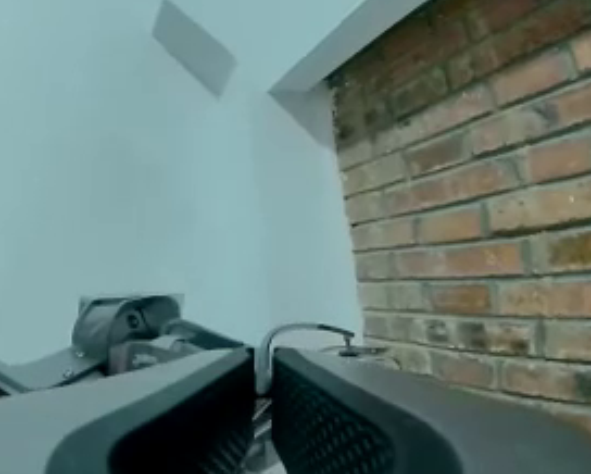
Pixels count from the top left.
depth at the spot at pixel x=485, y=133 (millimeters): 441
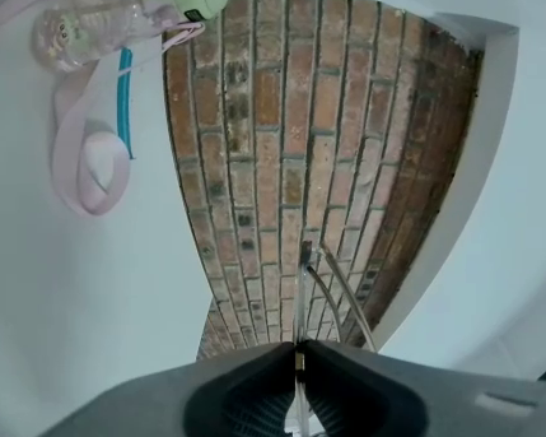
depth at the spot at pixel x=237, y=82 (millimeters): 357
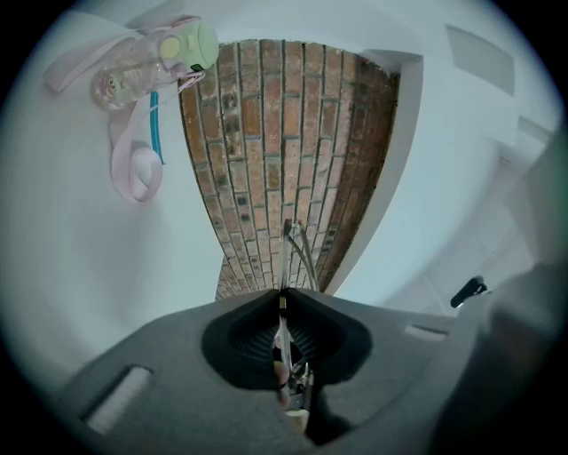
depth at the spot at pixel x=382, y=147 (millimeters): 420
